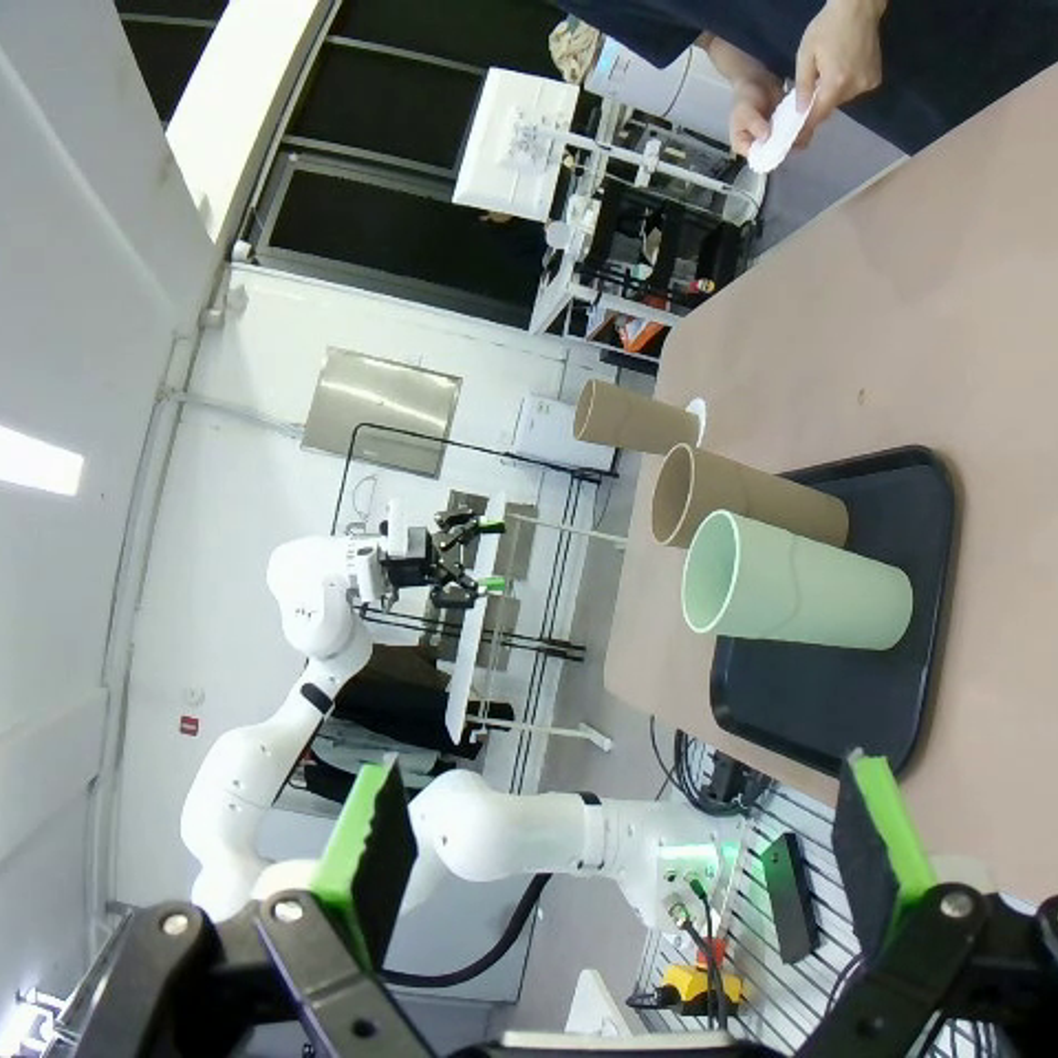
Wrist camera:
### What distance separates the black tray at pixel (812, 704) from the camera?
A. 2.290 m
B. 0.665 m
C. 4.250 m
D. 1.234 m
B

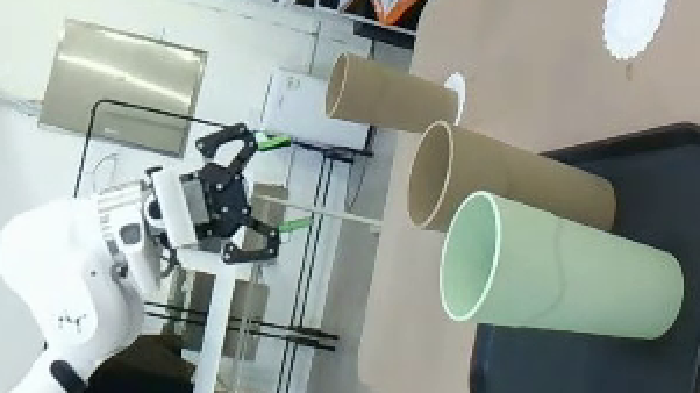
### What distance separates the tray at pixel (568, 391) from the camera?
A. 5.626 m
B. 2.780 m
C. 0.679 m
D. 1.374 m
C

